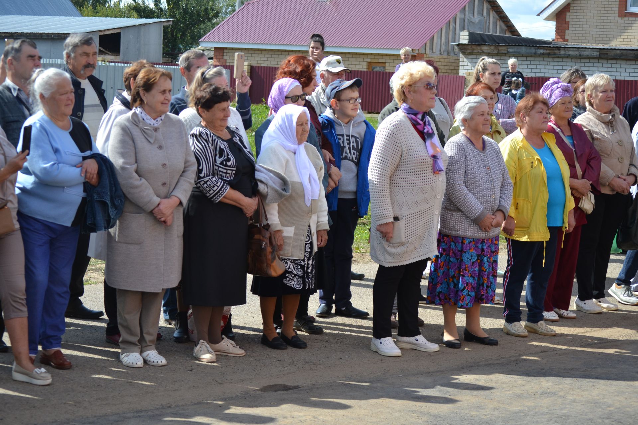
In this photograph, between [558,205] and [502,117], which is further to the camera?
[502,117]

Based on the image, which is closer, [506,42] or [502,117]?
[502,117]

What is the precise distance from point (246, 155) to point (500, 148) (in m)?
2.33

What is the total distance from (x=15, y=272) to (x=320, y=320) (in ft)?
9.21

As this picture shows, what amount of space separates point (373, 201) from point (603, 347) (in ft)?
7.72

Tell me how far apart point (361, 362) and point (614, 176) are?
3272 mm

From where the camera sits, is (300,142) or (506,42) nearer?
(300,142)

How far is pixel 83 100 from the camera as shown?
6.00m

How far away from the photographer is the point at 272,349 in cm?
557

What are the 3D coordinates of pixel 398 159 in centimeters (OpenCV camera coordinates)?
(58, -39, 542)

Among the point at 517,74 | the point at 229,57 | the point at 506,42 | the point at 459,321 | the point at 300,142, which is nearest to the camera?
the point at 300,142

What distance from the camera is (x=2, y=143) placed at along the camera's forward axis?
447 cm

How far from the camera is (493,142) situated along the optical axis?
19.4ft

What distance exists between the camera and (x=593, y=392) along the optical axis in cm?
486

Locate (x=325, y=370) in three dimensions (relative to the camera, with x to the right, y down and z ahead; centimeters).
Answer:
(5, 111, 518)

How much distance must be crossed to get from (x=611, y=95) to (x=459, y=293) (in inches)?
106

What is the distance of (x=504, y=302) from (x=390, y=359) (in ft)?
4.40

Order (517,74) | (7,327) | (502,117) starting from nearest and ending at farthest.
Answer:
(7,327), (502,117), (517,74)

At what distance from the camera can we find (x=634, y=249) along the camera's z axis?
726cm

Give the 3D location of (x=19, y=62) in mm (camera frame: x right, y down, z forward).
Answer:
(-2145, -1071, 5262)

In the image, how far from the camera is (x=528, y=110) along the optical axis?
6098 millimetres

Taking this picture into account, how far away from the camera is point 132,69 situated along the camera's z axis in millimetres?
5328

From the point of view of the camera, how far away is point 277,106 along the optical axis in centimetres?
583
